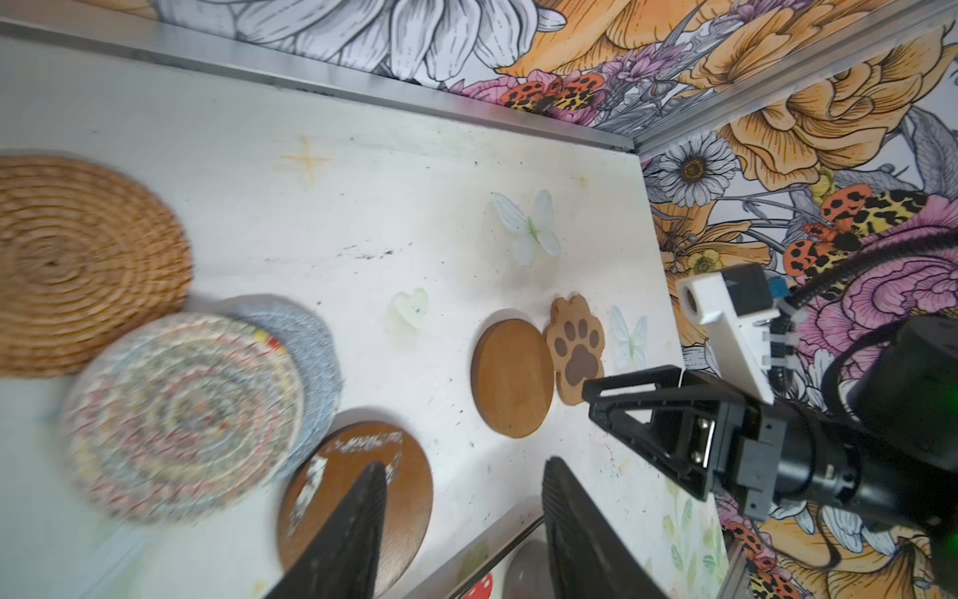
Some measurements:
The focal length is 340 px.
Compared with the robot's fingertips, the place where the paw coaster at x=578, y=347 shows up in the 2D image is higher.
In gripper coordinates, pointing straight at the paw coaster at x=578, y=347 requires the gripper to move down.
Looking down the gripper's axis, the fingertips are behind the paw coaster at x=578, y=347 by 27.7cm.
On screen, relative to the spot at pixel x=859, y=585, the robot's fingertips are higher.
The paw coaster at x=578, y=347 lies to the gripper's right.
